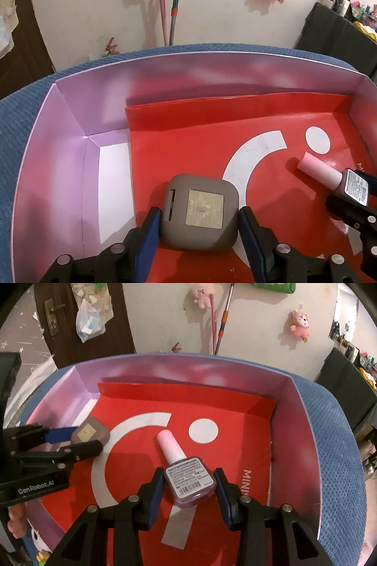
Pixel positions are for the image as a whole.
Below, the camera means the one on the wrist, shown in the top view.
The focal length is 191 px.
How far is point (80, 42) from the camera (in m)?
0.840
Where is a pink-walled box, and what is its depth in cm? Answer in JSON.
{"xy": [72, 139], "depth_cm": 12.7}
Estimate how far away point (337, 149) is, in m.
0.163
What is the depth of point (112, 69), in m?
0.108
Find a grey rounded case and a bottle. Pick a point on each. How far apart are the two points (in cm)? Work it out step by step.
Grey rounded case: at (198, 211), depth ≈ 10.8 cm
Bottle: at (340, 179), depth ≈ 13.0 cm
Offset across the image ≈ 12.2 cm
Depth offset = 13.0 − 10.8 = 2.2 cm
Straight-line distance = √(offset across the image² + depth offset²) = √(12.2² + 2.2²) = 12.4 cm
